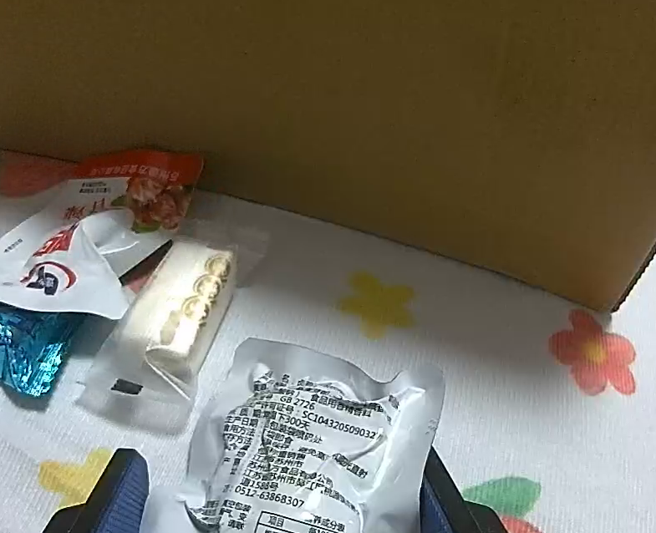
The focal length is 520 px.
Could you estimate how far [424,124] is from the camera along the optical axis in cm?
14.6

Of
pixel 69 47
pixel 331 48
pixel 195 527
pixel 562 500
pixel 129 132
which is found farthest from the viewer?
pixel 129 132

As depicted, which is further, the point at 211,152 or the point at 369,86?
the point at 211,152

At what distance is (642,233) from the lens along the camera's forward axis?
0.139 metres

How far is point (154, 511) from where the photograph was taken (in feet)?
0.333

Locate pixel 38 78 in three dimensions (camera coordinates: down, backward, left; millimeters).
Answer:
(-82, -180, 116)

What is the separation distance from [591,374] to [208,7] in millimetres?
163

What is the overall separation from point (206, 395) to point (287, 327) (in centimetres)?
3.3

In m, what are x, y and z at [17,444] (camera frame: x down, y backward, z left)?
(0.047, -0.115, 0.084)

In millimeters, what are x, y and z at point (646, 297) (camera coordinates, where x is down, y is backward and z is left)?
(8, -176, -127)

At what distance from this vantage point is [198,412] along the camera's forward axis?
12.9 cm

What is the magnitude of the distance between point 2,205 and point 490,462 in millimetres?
209

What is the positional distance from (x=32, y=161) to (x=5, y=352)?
0.125 m

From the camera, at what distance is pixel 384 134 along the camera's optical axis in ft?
0.502

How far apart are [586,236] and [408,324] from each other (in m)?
0.065

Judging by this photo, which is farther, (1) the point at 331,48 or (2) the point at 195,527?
(1) the point at 331,48

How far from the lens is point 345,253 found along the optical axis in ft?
0.582

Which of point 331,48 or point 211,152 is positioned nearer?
point 331,48

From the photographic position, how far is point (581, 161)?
0.134m

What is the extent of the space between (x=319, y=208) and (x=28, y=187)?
0.129 meters

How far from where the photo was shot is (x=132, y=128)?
18.5 cm

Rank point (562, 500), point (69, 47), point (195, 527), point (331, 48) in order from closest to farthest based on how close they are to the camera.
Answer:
point (195, 527)
point (562, 500)
point (331, 48)
point (69, 47)

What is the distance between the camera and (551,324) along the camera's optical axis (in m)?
0.161
